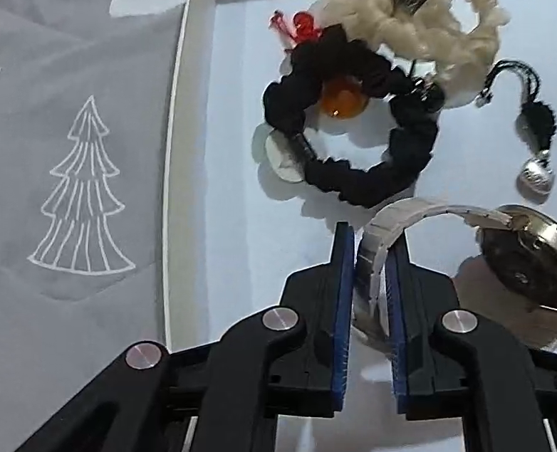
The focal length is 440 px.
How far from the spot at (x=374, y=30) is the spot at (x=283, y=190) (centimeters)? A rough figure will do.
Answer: about 7 centimeters
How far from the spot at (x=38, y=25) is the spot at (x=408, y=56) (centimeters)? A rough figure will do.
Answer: about 21 centimeters
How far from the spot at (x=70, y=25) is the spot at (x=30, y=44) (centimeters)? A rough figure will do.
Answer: about 3 centimeters
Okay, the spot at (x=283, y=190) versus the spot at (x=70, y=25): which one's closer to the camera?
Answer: the spot at (x=283, y=190)
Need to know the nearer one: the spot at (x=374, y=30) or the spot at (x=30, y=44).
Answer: the spot at (x=374, y=30)
